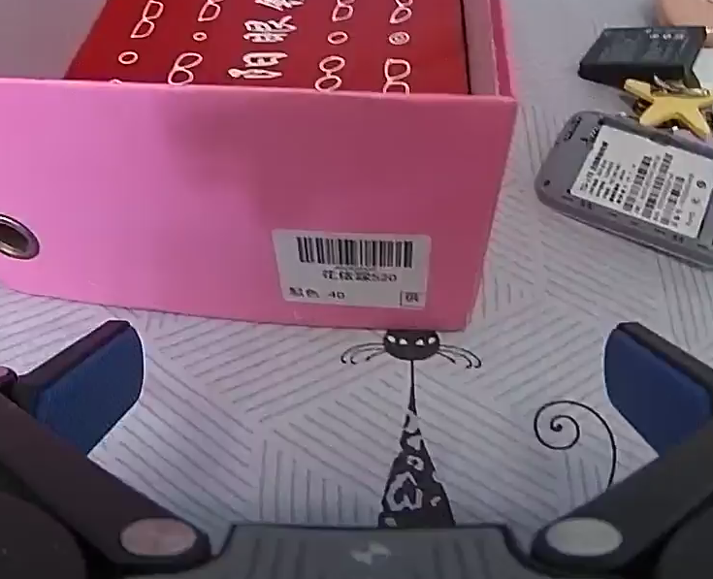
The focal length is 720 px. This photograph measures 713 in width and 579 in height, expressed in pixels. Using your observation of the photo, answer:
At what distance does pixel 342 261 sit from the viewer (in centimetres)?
23.7

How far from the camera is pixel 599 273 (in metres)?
0.286

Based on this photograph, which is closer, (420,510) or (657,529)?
(657,529)

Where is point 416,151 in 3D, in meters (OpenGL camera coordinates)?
(0.017, 0.038, -0.198)

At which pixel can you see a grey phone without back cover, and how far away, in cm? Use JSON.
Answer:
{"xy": [647, 192], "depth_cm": 29.8}

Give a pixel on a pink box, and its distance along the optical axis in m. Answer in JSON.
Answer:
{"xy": [201, 182], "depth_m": 0.215}

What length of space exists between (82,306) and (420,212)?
5.65 inches

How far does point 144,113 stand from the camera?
0.194 m

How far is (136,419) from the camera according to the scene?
245 millimetres

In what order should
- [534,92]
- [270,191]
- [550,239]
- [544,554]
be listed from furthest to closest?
1. [534,92]
2. [550,239]
3. [270,191]
4. [544,554]

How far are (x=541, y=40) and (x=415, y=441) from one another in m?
0.259

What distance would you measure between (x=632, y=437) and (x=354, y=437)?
0.318 ft

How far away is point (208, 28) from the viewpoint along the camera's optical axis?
362 millimetres

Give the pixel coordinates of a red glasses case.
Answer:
(288, 8)

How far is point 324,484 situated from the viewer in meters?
0.231

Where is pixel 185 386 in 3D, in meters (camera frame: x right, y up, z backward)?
(-0.061, -0.036, -0.254)

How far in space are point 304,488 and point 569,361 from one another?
10.7 centimetres

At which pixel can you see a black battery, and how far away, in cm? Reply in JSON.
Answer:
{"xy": [642, 53], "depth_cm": 34.9}

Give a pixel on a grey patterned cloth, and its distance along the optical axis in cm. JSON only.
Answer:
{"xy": [317, 434], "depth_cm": 24.2}

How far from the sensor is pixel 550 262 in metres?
0.290

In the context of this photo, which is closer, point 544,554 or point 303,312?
point 544,554

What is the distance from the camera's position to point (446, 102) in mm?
184
